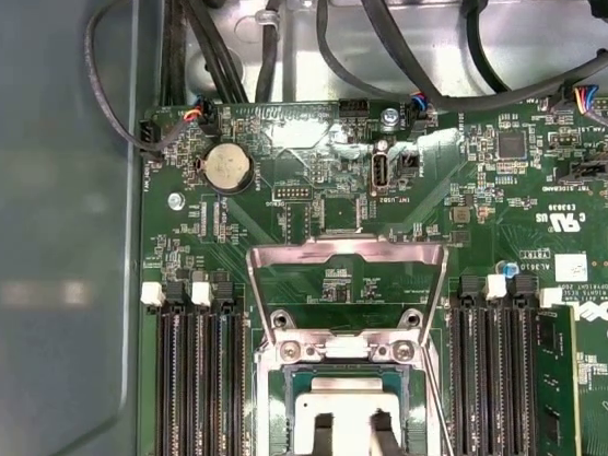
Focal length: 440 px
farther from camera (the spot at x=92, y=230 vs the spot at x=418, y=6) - the spot at x=418, y=6
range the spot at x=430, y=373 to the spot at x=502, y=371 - 3.0 cm
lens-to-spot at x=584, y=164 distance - 17.0 cm
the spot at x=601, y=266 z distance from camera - 17.5 cm
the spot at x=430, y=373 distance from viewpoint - 16.8 cm
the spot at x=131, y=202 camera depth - 19.1 cm
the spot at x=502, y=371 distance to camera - 17.0 cm
